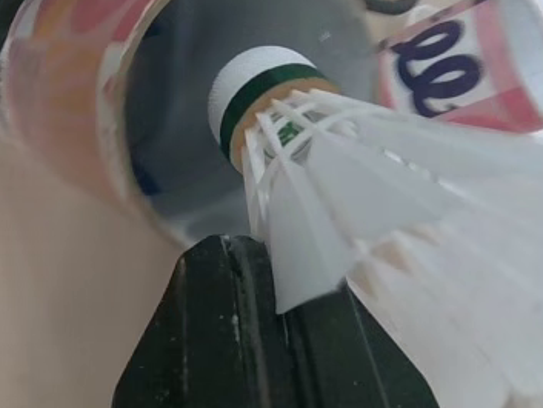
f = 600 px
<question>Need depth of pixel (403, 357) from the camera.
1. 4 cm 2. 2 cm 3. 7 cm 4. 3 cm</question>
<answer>3.</answer>
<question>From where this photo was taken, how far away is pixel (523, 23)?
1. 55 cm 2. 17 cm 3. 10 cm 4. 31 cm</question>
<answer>4.</answer>
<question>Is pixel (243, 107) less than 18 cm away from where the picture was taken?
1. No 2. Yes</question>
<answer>2.</answer>
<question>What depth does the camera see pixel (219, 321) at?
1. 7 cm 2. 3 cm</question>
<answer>1.</answer>
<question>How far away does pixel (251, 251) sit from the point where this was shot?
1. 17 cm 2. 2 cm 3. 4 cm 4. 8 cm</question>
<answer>4.</answer>
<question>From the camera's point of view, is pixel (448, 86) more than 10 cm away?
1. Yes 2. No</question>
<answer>1.</answer>
